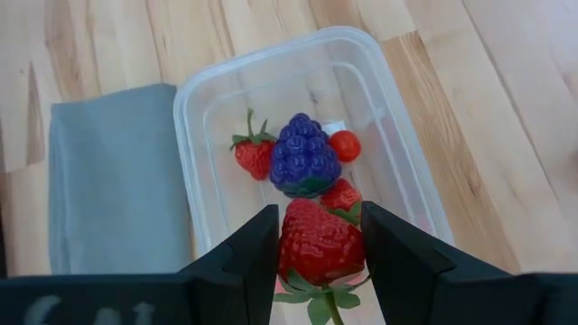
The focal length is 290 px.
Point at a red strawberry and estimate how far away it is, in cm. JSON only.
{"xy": [321, 252], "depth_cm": 9.1}
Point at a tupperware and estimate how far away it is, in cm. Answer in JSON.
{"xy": [239, 84], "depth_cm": 18.0}
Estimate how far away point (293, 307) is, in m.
0.221
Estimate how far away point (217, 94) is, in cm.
17.8
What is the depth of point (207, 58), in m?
0.267
